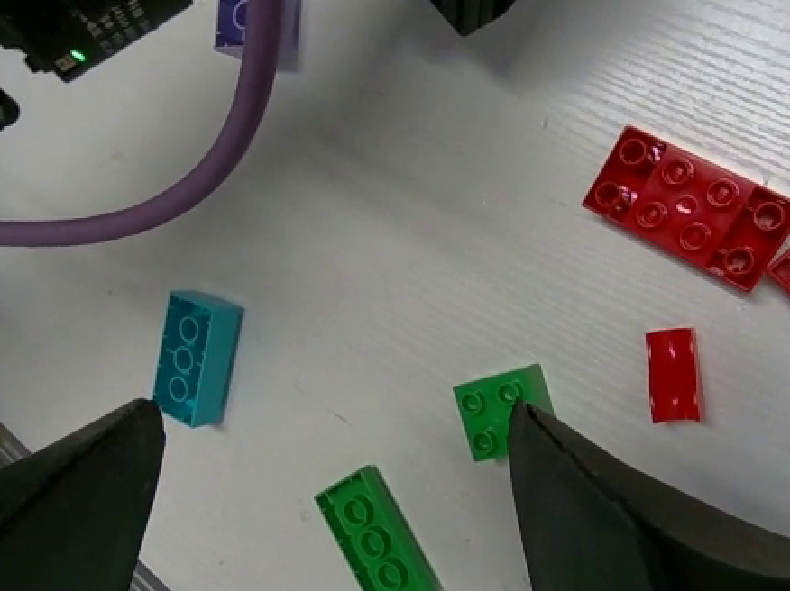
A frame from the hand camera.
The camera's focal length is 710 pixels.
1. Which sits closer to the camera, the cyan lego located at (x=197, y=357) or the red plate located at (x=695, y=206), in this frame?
The red plate
